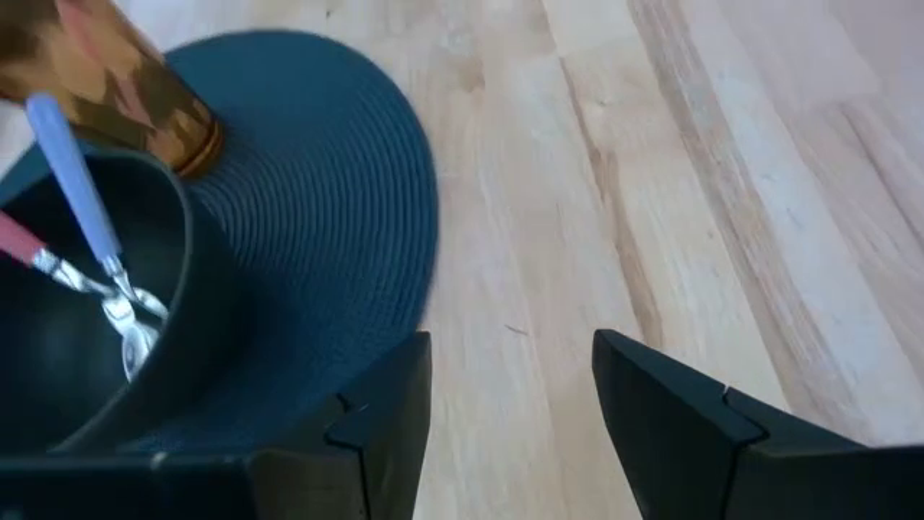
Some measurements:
Input: Am I, at my fingertips, closer than 610 millimetres to the pink handle seen at <20, 243>?
Output: Yep.
Input: How far must the end effector move forward until its tips are level with the pale blue handle seen at <49, 123>? Use a full sentence.
Output: Only counting the approach direction, the pale blue handle seen at <49, 123> is forward of the fingertip plane by 129 millimetres.
Input: Determine the vertical component, in the gripper camera image, of the pale blue handle seen at <49, 123>'s offset from the gripper's pointing line. Use a full sentence.
Output: In the wrist view, the vertical jog that puts the tool tip in line with the pale blue handle seen at <49, 123> is 44 millimetres up.
Input: What lateral correction lines the TCP up with the pale blue handle seen at <49, 123>? Use a full sentence.
Output: The left-right offset of the pale blue handle seen at <49, 123> with respect to the end effector is 205 millimetres left.
